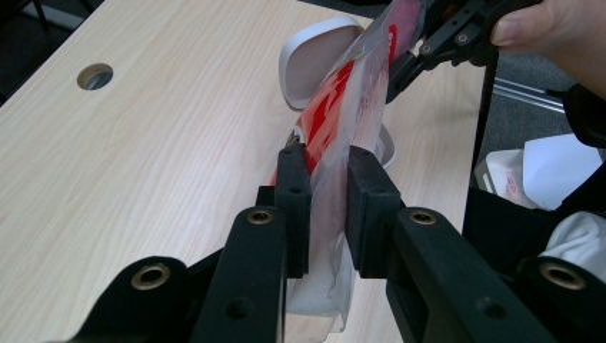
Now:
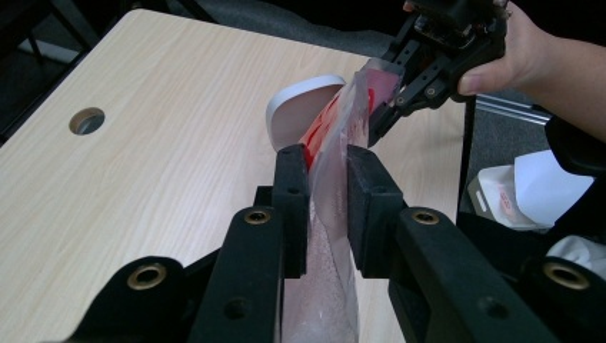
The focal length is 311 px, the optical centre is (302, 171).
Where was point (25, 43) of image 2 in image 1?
[29, 7]
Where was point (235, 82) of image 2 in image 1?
[246, 43]
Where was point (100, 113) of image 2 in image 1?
[109, 69]
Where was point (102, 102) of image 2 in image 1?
[110, 58]
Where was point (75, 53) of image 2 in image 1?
[80, 19]
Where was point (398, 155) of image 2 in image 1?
[411, 122]
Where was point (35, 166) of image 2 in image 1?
[43, 119]
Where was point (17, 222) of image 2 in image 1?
[27, 172]
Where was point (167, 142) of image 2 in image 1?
[177, 100]
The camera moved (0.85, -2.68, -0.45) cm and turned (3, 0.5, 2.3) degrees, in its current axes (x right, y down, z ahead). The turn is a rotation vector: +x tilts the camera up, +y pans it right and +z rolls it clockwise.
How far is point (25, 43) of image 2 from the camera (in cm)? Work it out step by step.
Same point in image 1: (29, 7)
Lens distortion: small
Without the rotation = (29, 7) rotated by (-3, -0.5, -2.3) degrees = (25, 37)
Disparity in y = 37 - 43 = -6 px, too small to triangulate
Depth: about 141.4 cm
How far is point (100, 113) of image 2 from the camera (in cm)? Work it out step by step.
Same point in image 1: (109, 69)
Lens distortion: small
Without the rotation = (109, 69) rotated by (-3, -0.5, -2.3) degrees = (105, 94)
Disparity in y = 94 - 113 = -19 px
Pixels from centre = 94 - 171 = -77 px
Depth = (focal length * move down - pixels from centre * move ahead) / disparity = (311 * (-2.68) - (-77) * (-0.45)) / (-19) = (-833.48 - 34.65) / (-19) = -868.13 / (-19) = 45.7 cm
